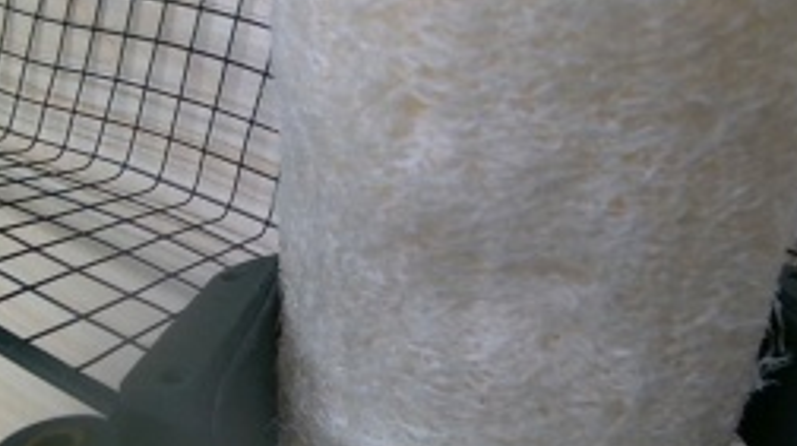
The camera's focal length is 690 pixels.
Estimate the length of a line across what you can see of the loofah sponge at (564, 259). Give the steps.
Actual size ≈ 5.2 cm
Edge pixels: (279, 259), (782, 259)
Size in pixels = 782 − 279 = 503 px
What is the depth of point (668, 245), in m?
0.062
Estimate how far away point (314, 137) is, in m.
0.065
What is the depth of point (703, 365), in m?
0.068
